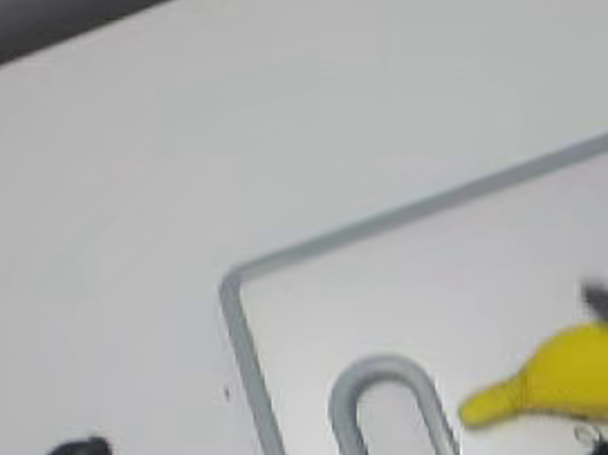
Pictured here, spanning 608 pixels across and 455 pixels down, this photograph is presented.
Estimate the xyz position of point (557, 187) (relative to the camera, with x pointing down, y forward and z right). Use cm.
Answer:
(-1.6, 44.5, 10.3)

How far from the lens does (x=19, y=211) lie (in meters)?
0.495

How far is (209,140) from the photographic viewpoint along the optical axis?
49.1cm

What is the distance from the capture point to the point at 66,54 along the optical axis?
52.7cm

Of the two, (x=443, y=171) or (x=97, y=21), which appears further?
(x=97, y=21)

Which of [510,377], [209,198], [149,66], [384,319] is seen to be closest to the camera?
[510,377]

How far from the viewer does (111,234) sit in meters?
0.481

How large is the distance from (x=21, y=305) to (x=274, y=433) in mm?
129

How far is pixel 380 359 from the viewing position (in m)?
0.429

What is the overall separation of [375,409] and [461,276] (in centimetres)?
6.3

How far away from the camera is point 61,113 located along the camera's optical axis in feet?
1.684

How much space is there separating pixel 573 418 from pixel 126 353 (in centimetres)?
18.0

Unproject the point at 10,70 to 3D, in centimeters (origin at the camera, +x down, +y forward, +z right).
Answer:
(-7.5, 53.0, -14.0)

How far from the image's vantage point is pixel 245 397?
437mm

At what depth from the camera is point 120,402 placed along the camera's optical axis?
1.467 feet

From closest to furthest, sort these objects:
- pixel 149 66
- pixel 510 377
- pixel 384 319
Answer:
pixel 510 377
pixel 384 319
pixel 149 66

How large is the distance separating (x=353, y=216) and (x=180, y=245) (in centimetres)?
7.5

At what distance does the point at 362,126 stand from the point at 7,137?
166mm

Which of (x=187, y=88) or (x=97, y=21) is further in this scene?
(x=97, y=21)

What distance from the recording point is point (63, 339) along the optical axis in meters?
0.464

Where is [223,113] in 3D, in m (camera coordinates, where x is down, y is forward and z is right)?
(-0.051, 0.495, -0.036)

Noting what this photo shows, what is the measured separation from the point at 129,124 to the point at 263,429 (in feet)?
0.523

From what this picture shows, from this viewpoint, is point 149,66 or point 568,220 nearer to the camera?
point 568,220
